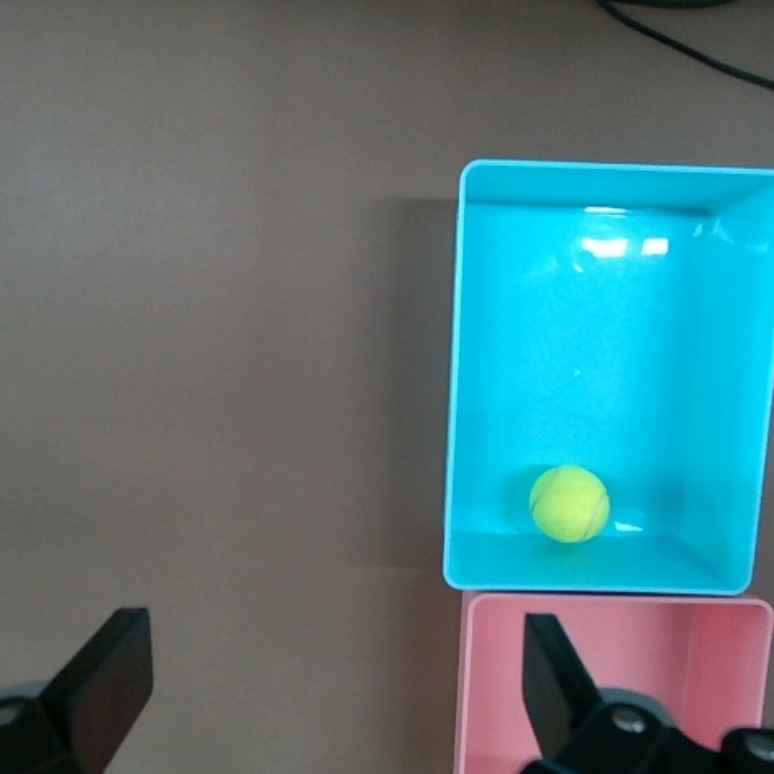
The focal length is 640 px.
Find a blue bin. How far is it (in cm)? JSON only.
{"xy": [619, 291], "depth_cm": 55.8}
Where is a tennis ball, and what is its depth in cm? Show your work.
Pixel: (568, 496)
Endpoints: (530, 504), (609, 504)
Size in pixels = 609 - 530 = 79 px
Actual size ≈ 6.6 cm
Depth = focal length × actual size / size in pixels = 640 × 6.6 / 79 = 53.5 cm
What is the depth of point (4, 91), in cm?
53.8
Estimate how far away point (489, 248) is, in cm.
55.3
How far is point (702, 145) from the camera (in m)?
0.55
